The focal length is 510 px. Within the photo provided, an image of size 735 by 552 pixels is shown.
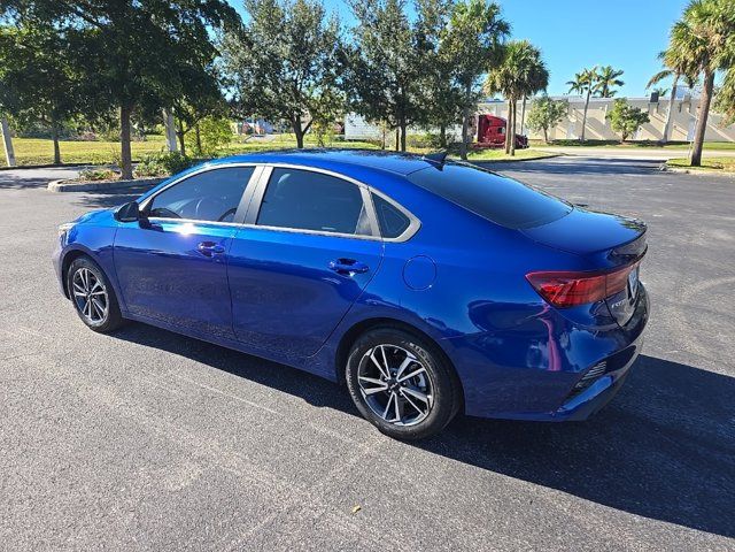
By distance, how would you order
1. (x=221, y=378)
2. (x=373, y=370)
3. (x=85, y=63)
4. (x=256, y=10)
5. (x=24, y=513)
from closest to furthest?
(x=24, y=513) < (x=373, y=370) < (x=221, y=378) < (x=85, y=63) < (x=256, y=10)

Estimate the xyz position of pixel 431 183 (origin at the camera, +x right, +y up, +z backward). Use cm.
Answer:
(39, 57, -316)

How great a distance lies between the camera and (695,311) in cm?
521

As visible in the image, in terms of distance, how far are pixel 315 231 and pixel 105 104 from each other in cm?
1571

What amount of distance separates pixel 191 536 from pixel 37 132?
51853mm

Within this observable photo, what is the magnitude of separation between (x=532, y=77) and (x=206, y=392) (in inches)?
1622

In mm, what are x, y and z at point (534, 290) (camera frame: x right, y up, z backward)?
(825, -71, -2533)

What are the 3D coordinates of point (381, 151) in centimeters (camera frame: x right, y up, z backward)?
(11, 99, -409)

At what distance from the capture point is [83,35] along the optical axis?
48.1 ft

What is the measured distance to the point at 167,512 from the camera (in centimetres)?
245

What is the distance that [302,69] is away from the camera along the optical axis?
2619 centimetres

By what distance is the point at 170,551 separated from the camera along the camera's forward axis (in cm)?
222

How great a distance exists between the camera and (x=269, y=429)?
3129 mm

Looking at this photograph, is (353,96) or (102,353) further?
(353,96)

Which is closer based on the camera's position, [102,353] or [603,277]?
[603,277]

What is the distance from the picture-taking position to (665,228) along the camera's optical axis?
9.50 meters

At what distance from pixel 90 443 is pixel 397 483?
179 cm

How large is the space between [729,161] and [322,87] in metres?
21.7

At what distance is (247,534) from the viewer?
232 centimetres

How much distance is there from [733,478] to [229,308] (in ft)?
10.3

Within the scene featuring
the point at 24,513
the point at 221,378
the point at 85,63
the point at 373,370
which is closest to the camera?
the point at 24,513

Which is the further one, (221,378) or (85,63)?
(85,63)

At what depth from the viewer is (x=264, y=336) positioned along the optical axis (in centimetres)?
347
